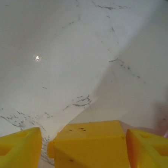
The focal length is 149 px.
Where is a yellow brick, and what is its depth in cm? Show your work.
Position in the image: (88, 145)
Endpoints: (48, 144), (126, 144)
Apparent size = 126 - 48 = 78 px
Actual size ≈ 4.3 cm
Depth = focal length × actual size / apparent size = 149 × 4.3 / 78 = 8.2 cm
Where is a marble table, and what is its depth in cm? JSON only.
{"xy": [57, 43], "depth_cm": 11.2}
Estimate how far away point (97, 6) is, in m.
0.109
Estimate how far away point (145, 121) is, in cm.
10.2
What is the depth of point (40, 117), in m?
0.112
